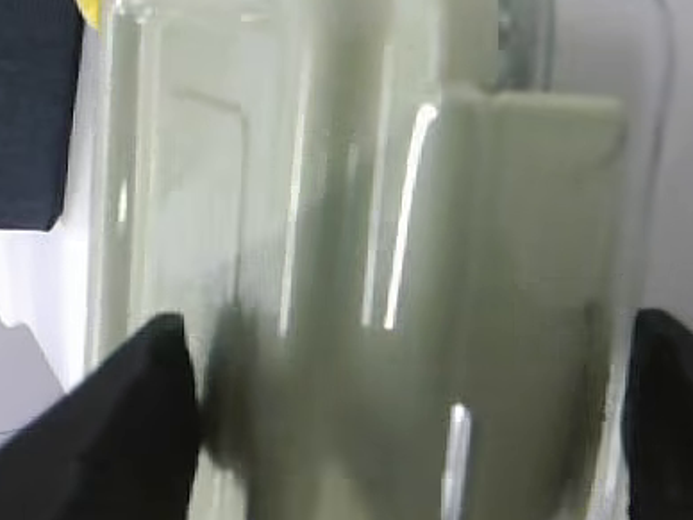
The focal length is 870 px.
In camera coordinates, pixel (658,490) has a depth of ten centimetres.
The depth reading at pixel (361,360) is nine centimetres.
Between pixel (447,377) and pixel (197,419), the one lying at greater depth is pixel (197,419).
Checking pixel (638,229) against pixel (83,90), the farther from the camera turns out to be pixel (83,90).
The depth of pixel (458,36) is eight centimetres.
